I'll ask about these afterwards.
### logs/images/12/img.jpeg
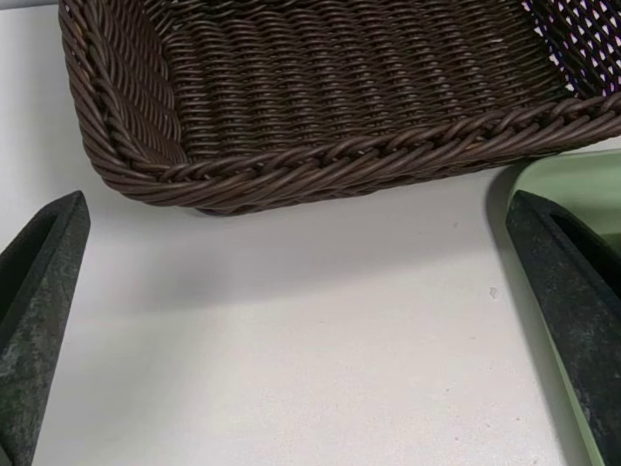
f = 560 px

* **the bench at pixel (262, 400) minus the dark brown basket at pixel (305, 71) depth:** -6.3cm
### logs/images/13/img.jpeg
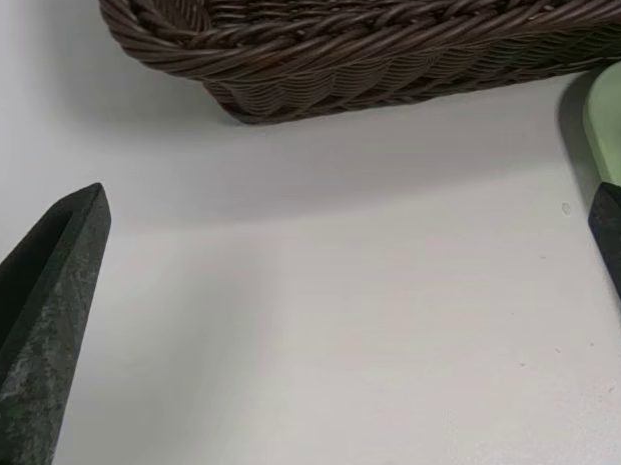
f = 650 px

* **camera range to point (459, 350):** 27.1cm
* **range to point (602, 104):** 31.1cm
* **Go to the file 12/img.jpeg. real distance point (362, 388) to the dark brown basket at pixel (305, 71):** 18.1cm
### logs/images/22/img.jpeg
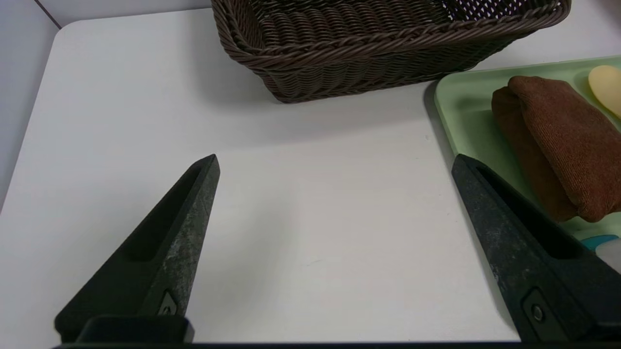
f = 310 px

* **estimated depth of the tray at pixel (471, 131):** 31.8cm
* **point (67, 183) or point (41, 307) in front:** Point (41, 307)
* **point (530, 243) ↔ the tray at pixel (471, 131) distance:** 27.1cm
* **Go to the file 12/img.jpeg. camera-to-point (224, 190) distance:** 20.0cm
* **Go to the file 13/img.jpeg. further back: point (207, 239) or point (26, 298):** Point (207, 239)
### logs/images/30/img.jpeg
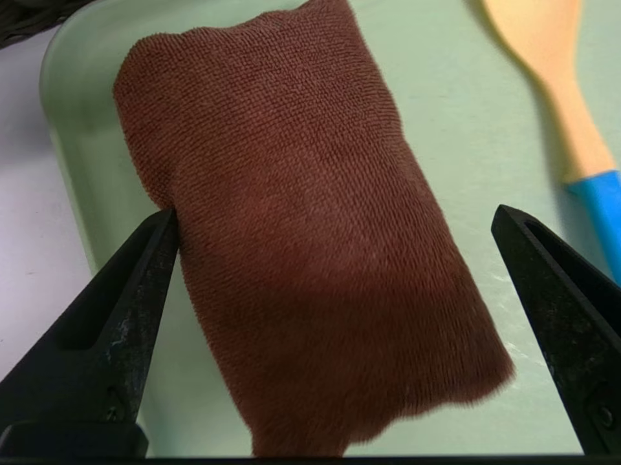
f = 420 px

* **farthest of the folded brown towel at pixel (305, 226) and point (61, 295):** Point (61, 295)
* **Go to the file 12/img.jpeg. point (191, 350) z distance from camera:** 27.4cm
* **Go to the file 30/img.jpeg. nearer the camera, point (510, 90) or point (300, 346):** Point (300, 346)
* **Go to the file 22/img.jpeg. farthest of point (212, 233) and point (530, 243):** Point (212, 233)
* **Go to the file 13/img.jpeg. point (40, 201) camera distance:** 29.2cm
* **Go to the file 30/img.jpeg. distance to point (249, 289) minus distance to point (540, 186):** -6.2cm
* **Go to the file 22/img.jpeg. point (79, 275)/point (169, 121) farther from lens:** Point (169, 121)
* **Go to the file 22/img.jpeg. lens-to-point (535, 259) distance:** 7.4cm
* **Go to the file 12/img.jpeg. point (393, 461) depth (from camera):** 26.4cm
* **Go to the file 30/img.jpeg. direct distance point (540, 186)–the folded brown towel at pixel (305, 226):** 11.4cm
